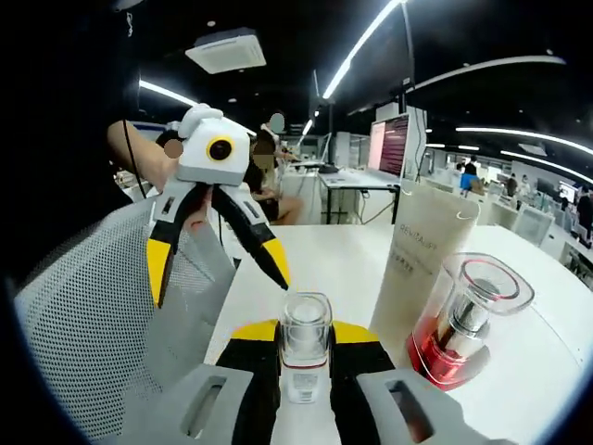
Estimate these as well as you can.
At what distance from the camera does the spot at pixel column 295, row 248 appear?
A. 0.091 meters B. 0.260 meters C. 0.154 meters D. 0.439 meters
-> D. 0.439 meters
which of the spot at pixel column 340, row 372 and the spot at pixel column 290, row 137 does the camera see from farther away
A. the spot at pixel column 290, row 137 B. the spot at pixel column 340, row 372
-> A. the spot at pixel column 290, row 137
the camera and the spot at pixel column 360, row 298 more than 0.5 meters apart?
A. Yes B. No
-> B. No
